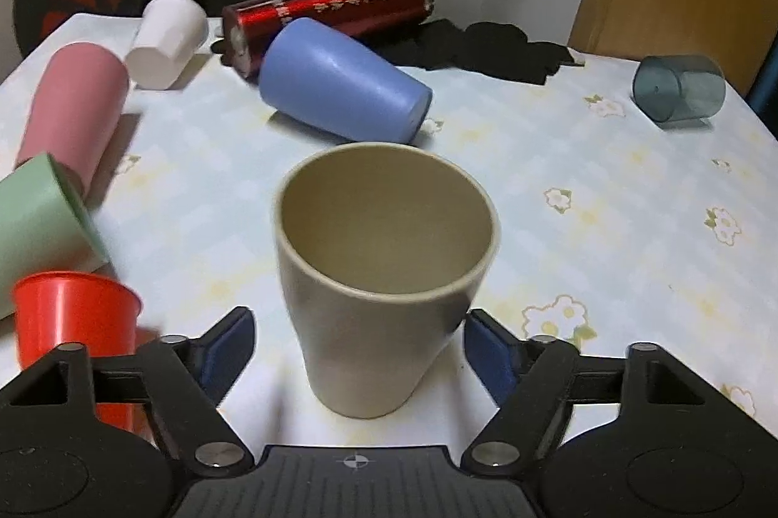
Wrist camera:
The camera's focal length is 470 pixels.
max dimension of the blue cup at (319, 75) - 109 mm
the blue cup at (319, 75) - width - 61 mm
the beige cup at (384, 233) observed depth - 165 mm
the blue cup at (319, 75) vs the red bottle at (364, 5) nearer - the blue cup
